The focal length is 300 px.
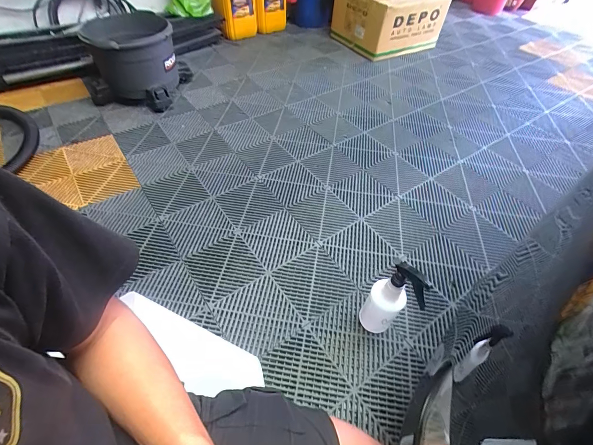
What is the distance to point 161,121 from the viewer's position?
142.0 centimetres

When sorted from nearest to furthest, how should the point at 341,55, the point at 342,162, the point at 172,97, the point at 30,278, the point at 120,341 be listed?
the point at 30,278, the point at 120,341, the point at 342,162, the point at 172,97, the point at 341,55

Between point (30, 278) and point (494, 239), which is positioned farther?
point (494, 239)

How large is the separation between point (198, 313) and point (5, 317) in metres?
0.667

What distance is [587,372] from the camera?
27.2 cm

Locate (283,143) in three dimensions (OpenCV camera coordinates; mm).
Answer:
(-59, -355, 1362)

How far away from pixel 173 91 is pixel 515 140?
5.609 ft

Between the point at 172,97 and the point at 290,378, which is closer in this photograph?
the point at 290,378

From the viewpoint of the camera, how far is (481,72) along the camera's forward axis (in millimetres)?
1819

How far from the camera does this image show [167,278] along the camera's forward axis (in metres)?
0.911

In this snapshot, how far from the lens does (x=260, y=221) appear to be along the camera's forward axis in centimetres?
105.8

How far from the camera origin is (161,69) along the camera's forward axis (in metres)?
1.447

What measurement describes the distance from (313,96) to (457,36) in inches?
55.79

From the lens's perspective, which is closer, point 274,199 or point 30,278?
point 30,278

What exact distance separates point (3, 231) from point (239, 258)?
777mm

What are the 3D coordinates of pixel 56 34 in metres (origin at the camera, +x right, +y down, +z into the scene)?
(-1.264, -0.991, 1.598)

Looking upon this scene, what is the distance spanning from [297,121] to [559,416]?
4.403 ft

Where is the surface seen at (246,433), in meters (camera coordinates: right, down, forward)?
(-0.069, 0.292, 0.421)

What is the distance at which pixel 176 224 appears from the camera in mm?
1046

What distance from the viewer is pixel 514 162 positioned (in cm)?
135.2

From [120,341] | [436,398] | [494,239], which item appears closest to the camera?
[120,341]

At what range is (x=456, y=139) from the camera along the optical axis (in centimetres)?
139.4

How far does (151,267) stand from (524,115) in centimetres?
192.0
